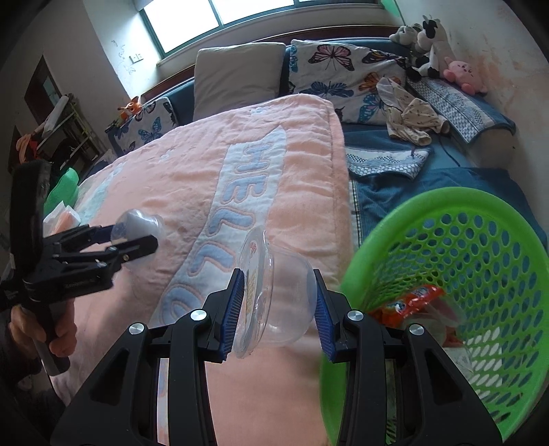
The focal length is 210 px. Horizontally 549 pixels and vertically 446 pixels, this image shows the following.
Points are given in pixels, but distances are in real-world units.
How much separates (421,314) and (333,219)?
15.9 centimetres

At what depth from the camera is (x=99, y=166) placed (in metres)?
1.298

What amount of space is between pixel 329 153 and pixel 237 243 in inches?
6.01

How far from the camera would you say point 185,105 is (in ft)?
3.503

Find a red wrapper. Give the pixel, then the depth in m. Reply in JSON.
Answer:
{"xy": [412, 302], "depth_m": 0.188}

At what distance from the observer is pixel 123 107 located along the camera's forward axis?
3.766 ft

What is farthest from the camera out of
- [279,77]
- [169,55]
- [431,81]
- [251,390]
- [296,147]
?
[169,55]

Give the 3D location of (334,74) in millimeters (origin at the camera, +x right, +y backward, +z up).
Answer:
(268, -774, 673)

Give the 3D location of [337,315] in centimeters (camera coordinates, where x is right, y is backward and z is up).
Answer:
(2.6, -8.0, -3.9)

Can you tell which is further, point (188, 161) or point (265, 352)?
point (188, 161)

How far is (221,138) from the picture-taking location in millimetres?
349

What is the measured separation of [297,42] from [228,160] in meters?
0.932

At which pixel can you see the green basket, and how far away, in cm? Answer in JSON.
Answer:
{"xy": [446, 213], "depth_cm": 14.7}

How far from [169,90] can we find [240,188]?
1.414 meters

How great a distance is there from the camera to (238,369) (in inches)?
4.92

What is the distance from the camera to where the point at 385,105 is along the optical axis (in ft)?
2.281

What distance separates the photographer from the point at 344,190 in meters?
0.213

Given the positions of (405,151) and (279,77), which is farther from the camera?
(279,77)

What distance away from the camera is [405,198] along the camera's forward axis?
1.661 feet
